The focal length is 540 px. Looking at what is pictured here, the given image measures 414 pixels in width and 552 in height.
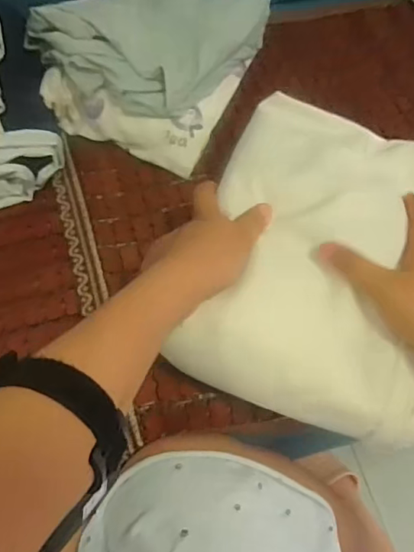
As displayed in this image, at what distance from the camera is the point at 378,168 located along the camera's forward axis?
0.46 metres

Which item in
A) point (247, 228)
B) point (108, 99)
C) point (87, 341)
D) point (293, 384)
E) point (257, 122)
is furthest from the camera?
point (108, 99)

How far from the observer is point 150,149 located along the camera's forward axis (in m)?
0.56

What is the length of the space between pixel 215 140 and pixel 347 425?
1.204ft

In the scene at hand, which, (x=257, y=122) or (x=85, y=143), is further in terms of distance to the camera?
(x=85, y=143)

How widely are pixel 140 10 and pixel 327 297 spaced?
369 mm

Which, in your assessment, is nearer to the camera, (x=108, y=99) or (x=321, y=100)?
(x=108, y=99)

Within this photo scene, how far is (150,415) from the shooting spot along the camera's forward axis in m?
0.42

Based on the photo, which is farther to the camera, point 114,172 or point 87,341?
point 114,172

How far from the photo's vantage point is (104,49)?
21.60 inches

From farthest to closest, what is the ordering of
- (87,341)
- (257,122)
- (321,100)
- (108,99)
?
(321,100)
(108,99)
(257,122)
(87,341)

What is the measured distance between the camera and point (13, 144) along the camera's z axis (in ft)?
1.71

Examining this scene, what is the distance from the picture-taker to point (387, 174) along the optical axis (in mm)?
459

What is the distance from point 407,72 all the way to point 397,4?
0.13 m

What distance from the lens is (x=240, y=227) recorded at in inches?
15.87

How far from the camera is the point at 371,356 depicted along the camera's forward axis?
37.5 centimetres

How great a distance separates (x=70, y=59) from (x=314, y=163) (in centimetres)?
26.6

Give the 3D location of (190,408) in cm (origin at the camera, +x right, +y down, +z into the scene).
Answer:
(-1.3, 10.5, 42.3)

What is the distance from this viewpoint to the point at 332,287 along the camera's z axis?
1.309 feet

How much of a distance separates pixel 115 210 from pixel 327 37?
14.48 inches

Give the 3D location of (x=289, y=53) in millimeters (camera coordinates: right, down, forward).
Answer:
(100, -263, 675)

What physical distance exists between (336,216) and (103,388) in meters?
0.25

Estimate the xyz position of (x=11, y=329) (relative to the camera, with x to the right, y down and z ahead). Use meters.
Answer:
(-0.168, 0.047, 0.468)
